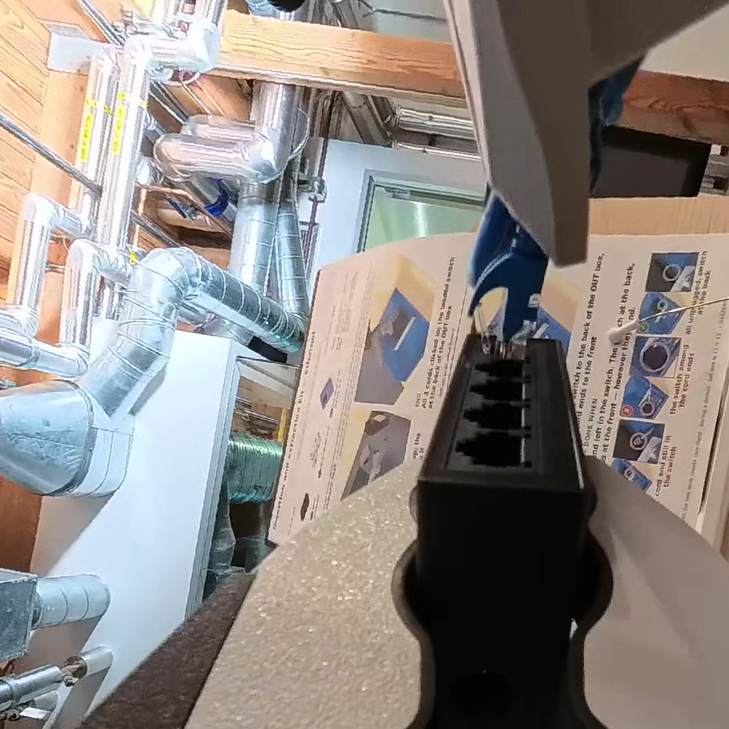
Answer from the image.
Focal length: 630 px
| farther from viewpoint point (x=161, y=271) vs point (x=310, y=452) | point (x=161, y=271) |
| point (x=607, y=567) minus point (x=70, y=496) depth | -283.1 centimetres |
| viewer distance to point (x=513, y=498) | 8.2 centimetres |
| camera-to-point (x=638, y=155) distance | 94.4 centimetres |
